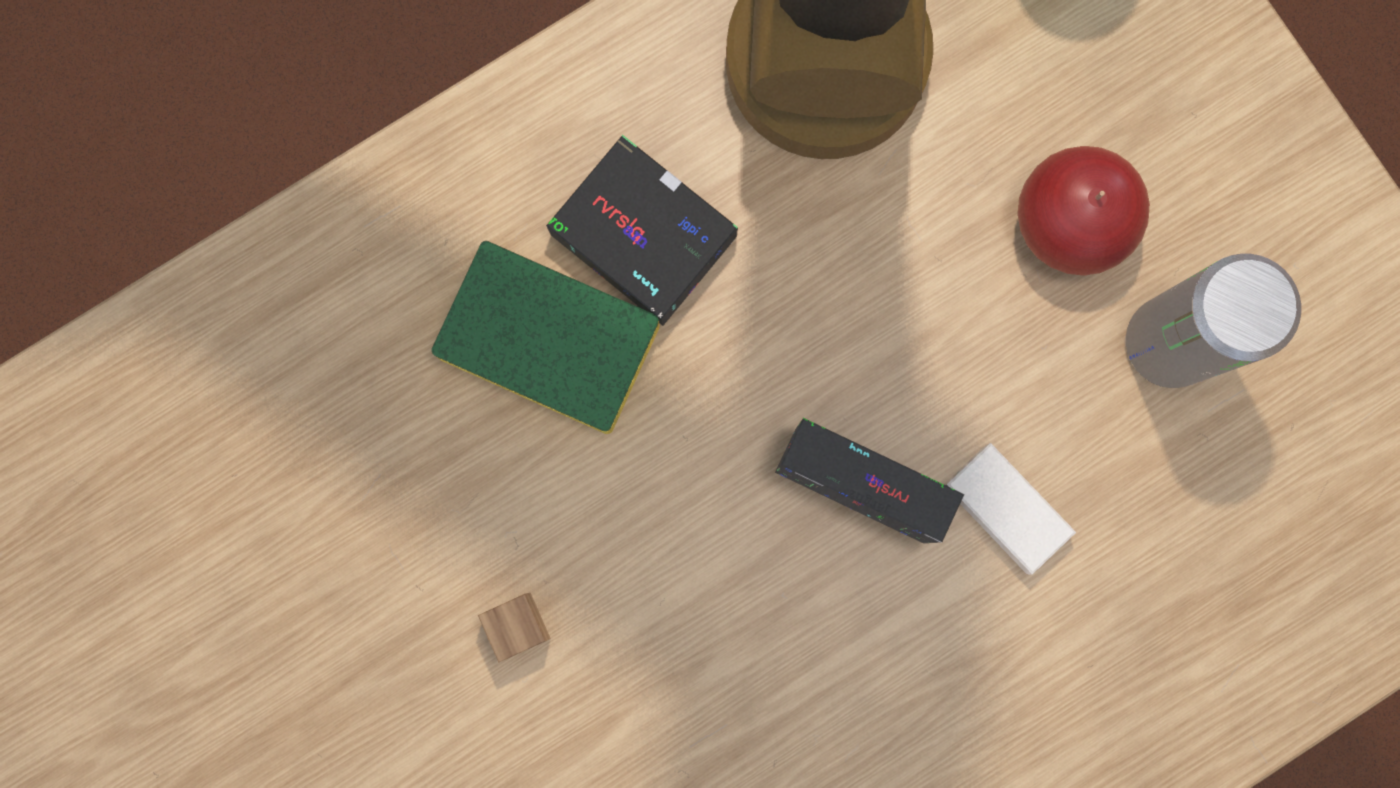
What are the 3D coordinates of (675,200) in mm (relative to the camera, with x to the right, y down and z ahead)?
(-14, -107, 892)

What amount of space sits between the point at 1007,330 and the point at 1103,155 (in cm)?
11.2

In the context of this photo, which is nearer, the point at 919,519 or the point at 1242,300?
the point at 1242,300

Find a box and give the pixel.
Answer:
(869, 483)

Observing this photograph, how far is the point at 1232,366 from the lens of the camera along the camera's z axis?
2.633 ft

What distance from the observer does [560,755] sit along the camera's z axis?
89.0cm

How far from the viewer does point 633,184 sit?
0.893m

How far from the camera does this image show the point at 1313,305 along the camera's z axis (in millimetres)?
914

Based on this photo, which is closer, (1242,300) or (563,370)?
(1242,300)

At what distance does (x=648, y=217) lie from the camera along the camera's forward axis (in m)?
0.891

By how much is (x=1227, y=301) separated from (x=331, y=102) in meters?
1.313

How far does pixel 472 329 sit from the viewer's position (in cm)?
88.7

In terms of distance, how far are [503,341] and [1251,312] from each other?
39.1 cm

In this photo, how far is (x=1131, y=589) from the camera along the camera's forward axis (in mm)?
898

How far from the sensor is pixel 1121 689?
89.2 centimetres

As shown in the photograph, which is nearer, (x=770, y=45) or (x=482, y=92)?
(x=770, y=45)

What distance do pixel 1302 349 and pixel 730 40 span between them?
0.368 meters

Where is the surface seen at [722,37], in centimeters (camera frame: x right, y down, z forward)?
(1.3, -20.7, 93.1)
